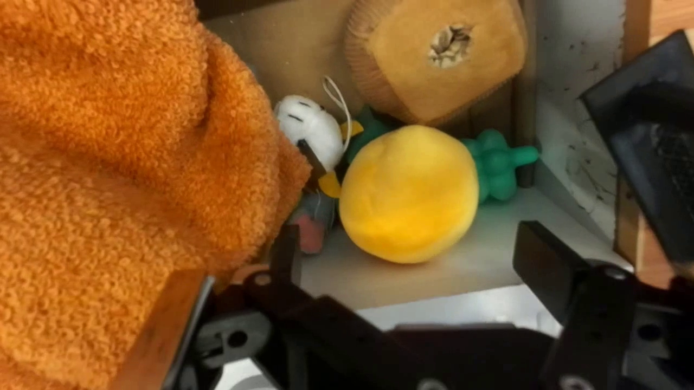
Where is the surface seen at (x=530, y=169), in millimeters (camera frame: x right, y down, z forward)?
(100, -14, 218)

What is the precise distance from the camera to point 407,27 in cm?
17.1

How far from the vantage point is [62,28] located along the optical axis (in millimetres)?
130

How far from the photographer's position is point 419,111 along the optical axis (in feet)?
0.635

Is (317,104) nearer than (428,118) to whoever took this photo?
No

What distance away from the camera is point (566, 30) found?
166 mm

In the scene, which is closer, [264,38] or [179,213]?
[179,213]

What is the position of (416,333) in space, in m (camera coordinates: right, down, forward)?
(0.016, 0.031, 0.090)

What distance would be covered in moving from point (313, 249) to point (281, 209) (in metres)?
0.038

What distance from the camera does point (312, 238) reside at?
20.9cm

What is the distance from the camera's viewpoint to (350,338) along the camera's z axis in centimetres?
8.1

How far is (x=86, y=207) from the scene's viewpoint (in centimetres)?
12.5

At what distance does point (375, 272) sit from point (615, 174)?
0.103m

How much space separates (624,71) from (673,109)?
17mm

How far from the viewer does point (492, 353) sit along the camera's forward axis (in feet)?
0.272

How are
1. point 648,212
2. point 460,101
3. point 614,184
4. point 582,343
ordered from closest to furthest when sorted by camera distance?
point 582,343 → point 648,212 → point 614,184 → point 460,101

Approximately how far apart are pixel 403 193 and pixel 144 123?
0.108m

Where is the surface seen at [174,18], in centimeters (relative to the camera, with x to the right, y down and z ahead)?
(-6.3, -6.4, 14.4)

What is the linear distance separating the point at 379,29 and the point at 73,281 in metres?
0.146

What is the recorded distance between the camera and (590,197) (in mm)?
170

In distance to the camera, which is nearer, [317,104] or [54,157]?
[54,157]

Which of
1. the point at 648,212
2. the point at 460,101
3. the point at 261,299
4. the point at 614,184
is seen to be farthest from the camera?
the point at 460,101

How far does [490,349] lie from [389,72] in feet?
0.433
